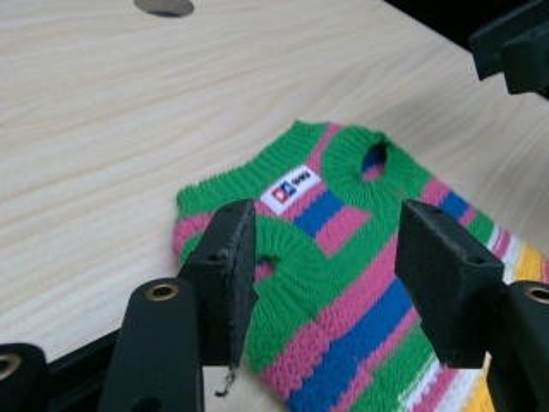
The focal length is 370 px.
- estimated depth of the spot at pixel 84,78 (m): 0.242
- the spot at pixel 132,40 camera depth (m): 0.278
- range to the spot at pixel 43,225 (m): 0.173
- Euclidean the spot at pixel 132,40–the spot at pixel 266,109 (m): 0.115
